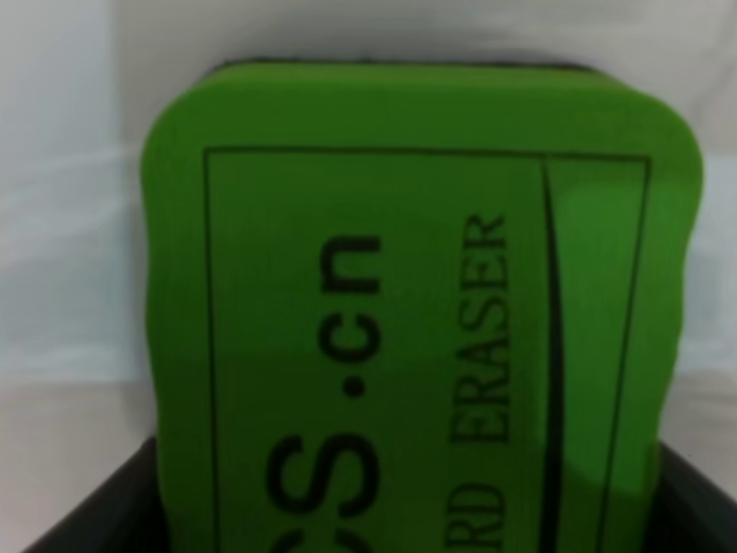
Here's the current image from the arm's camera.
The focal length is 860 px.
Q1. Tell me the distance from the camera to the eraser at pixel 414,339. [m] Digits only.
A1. 0.087

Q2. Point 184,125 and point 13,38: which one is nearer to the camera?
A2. point 184,125

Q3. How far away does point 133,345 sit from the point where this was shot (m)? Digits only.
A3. 0.119

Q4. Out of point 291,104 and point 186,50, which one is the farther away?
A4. point 186,50

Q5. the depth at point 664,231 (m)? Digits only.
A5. 0.085

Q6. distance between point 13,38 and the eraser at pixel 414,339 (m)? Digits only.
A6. 0.059

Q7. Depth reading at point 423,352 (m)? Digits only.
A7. 0.088

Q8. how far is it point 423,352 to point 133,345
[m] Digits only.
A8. 0.049

